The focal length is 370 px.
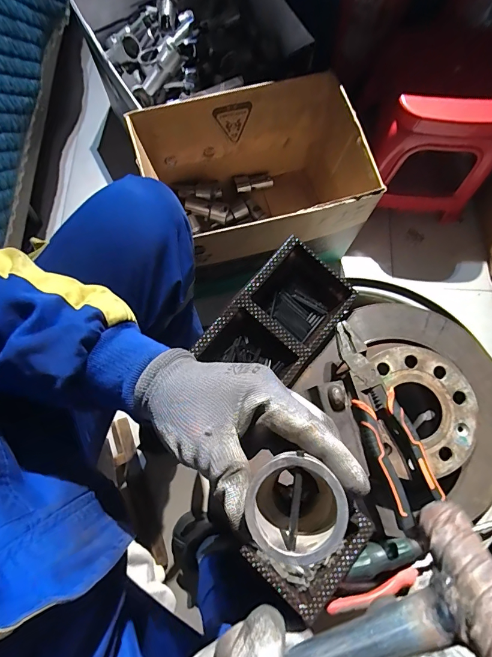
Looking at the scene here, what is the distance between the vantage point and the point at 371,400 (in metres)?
0.408

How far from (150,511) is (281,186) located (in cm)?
75.6

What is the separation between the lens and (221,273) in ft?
2.513

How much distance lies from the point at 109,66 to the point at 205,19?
0.219m

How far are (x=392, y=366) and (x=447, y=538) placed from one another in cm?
27.1

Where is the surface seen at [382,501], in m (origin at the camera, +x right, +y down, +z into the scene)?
(0.157, 0.199, 0.425)

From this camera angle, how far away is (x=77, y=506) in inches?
11.12

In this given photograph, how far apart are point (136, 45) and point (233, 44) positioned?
0.612ft

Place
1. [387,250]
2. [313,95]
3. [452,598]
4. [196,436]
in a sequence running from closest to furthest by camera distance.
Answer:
[452,598] → [196,436] → [313,95] → [387,250]

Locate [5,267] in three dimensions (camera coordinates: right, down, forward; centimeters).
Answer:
(-17.7, -4.5, 27.6)

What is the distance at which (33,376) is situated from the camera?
0.258 metres

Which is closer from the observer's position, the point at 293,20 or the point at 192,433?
the point at 192,433

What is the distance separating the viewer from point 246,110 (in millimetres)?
657

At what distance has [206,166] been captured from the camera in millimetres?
761

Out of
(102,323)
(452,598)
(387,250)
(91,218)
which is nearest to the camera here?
(452,598)

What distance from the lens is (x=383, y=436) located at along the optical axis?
40.7 cm

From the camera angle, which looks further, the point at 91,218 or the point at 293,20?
the point at 293,20

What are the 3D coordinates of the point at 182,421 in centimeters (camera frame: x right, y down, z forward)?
(-3.8, 5.6, 22.4)

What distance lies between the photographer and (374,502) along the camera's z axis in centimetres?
42.4

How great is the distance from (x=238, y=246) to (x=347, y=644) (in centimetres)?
54.6

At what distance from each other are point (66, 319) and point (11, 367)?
0.162 feet

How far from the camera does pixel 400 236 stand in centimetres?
85.6

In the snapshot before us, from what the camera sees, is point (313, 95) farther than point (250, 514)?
Yes
